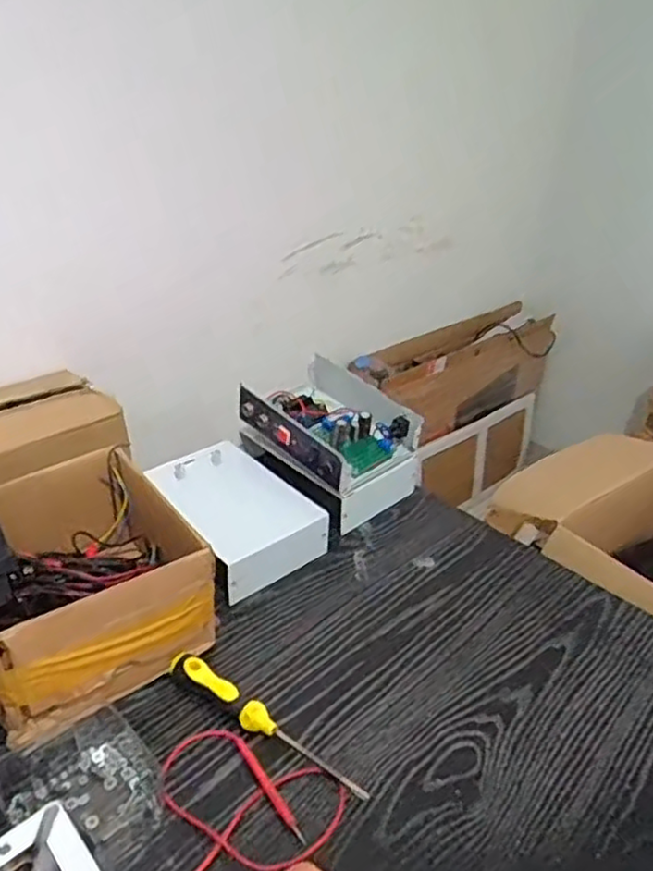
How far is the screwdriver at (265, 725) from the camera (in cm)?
59.9
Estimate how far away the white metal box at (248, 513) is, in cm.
81.4
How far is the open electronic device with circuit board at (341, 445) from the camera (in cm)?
91.0
